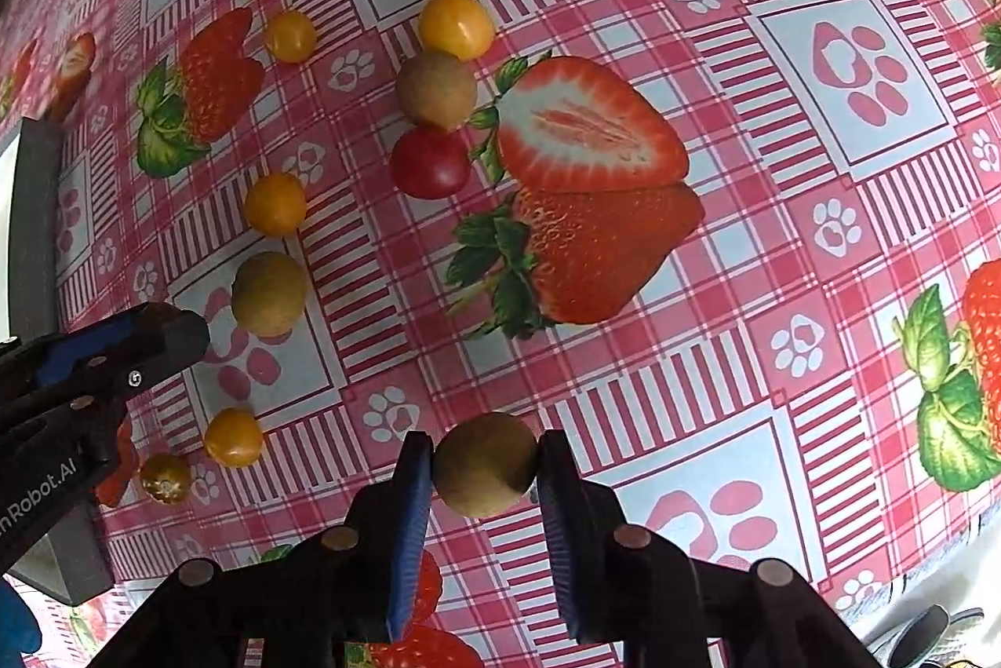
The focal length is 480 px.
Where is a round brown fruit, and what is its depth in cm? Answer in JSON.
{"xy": [483, 461], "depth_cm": 10.9}
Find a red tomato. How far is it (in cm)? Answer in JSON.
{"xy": [431, 166], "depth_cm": 13.4}
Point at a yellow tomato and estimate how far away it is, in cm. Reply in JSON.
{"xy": [456, 25], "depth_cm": 13.0}
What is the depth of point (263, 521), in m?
0.164
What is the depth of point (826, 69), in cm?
12.0
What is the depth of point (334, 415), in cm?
15.8
